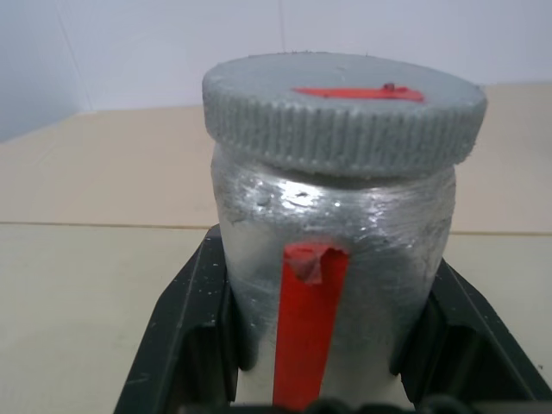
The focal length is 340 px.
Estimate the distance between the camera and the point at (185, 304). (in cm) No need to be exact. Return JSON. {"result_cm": 6}
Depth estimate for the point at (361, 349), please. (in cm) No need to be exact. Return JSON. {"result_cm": 6}
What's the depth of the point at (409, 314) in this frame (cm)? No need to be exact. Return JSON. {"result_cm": 6}
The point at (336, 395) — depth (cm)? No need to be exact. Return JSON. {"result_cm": 7}
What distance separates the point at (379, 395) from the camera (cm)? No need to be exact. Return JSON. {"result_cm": 7}
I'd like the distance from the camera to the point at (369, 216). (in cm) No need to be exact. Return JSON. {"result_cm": 5}
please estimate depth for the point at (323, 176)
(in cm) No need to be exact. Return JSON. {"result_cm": 5}
